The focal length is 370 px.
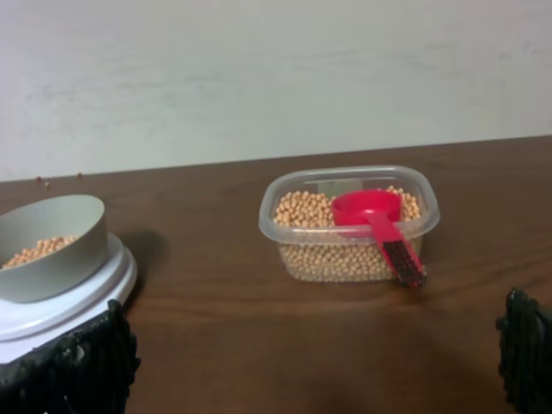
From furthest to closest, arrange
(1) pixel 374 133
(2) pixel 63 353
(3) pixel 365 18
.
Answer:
(1) pixel 374 133 → (3) pixel 365 18 → (2) pixel 63 353

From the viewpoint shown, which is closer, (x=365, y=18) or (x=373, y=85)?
(x=365, y=18)

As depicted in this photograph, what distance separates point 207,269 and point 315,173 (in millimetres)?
152

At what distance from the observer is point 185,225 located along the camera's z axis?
484 mm

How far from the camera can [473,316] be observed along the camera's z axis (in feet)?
0.945

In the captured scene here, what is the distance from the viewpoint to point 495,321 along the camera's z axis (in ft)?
0.922

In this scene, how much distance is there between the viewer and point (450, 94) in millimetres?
559

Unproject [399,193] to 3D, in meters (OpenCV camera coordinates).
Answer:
(0.124, -0.013, 0.364)

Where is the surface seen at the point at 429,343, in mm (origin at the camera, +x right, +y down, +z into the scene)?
(118, 104, 276)

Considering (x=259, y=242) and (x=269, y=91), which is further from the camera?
(x=269, y=91)

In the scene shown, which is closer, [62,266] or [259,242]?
[62,266]

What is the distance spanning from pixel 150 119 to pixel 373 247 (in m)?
0.454

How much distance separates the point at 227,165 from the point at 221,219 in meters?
0.169

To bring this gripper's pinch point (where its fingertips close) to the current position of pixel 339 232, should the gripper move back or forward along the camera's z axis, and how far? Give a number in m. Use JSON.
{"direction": "forward", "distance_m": 0.205}

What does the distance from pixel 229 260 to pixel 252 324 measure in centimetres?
9.9

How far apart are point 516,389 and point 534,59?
1.990 feet

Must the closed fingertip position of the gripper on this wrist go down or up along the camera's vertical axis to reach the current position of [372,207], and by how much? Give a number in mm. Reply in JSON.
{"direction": "up", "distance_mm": 34}

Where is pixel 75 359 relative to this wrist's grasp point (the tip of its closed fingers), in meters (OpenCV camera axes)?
(-0.048, -0.004, -0.017)

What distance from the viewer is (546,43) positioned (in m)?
0.510

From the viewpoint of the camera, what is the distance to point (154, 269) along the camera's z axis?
415 millimetres

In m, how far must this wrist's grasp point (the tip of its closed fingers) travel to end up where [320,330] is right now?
0.224

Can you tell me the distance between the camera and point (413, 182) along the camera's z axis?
35.9 cm

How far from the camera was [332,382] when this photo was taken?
0.265 meters

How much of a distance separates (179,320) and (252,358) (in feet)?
0.280

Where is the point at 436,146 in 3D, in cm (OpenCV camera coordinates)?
(26.0, -9.8, 58.2)

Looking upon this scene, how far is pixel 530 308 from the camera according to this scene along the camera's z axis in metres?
0.080

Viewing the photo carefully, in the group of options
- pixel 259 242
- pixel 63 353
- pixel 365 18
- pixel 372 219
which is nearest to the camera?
pixel 63 353
